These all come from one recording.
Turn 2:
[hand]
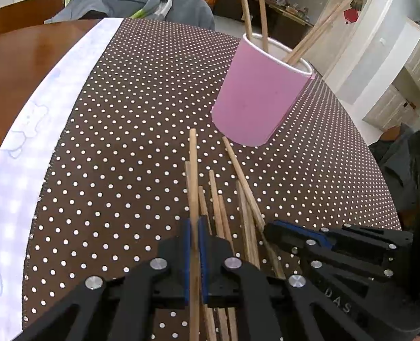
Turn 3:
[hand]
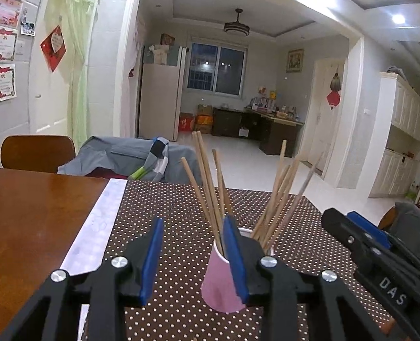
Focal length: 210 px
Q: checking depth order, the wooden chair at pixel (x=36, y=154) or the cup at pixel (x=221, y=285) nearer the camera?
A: cup
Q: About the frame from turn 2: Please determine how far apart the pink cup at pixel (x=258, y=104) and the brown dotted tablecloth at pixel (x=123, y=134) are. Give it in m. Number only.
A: 0.133
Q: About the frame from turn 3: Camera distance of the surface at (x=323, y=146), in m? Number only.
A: 3.391
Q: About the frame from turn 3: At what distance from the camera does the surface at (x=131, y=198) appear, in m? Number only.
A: 0.494
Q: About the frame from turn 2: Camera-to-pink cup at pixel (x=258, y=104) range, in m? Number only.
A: 0.185
